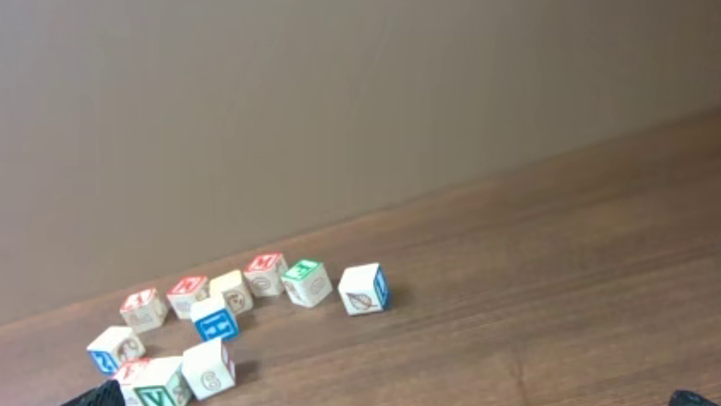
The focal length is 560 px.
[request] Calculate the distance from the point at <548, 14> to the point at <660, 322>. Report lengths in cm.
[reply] 34.6 cm
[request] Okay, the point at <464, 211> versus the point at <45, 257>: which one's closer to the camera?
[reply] The point at <464, 211>
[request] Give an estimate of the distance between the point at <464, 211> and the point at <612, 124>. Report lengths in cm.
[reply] 20.2 cm
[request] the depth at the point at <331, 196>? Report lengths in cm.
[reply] 63.4 cm
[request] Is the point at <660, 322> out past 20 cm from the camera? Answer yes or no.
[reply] Yes
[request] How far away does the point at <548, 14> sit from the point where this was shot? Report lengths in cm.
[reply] 55.9 cm
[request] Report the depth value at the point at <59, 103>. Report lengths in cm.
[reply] 58.8 cm
